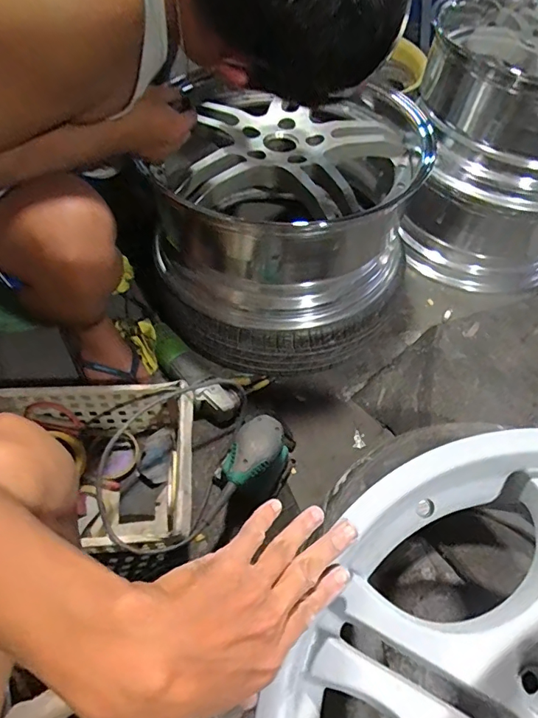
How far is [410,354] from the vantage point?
0.962m

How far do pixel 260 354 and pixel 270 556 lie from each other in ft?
1.805

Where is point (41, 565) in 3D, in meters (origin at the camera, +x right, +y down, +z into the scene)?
(-0.114, 0.104, 0.226)

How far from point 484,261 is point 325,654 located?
1025 millimetres

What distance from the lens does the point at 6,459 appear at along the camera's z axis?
0.304 metres

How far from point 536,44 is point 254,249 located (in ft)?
2.304

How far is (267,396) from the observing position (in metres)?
0.891

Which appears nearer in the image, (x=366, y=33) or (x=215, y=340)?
(x=366, y=33)

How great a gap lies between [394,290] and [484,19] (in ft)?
2.213

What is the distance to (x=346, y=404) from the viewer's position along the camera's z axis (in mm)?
883

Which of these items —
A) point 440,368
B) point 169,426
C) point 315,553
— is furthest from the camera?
point 440,368

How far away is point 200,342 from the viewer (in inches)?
33.89

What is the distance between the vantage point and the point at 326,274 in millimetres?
756

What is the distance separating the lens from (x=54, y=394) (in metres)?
0.723

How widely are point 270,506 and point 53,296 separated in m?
0.441

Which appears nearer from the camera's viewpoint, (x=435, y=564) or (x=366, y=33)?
(x=366, y=33)

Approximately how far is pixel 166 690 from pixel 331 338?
65.6 cm

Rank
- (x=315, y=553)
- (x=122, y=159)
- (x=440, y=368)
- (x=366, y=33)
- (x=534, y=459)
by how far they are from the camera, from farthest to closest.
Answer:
(x=440, y=368), (x=122, y=159), (x=366, y=33), (x=534, y=459), (x=315, y=553)

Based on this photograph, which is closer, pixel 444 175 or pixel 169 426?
pixel 169 426

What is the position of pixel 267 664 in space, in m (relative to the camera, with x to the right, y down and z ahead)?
(-0.001, 0.173, 0.257)

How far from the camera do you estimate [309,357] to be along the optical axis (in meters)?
0.835

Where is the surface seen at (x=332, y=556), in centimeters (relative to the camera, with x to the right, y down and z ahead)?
(4.6, 14.2, 32.4)

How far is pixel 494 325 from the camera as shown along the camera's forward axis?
1016 millimetres
